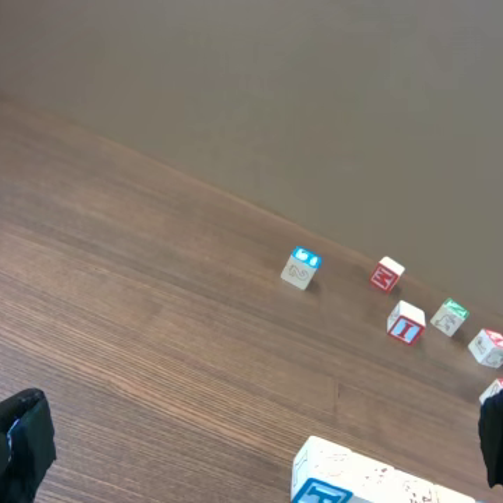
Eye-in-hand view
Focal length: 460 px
side offset from the gripper to the cube at (x=303, y=263) ... 3 centimetres right
forward distance from the jaw tips along the gripper's pointing direction to the cube at (x=303, y=263) ... 36 centimetres
